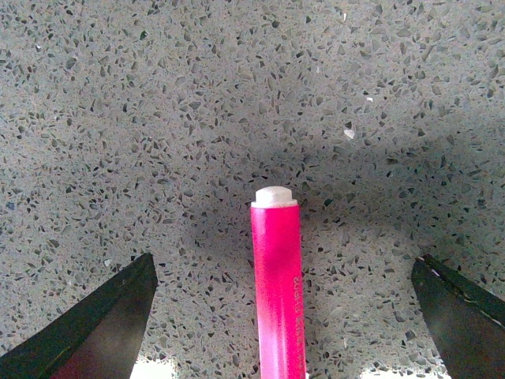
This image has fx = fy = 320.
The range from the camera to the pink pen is ten centimetres.
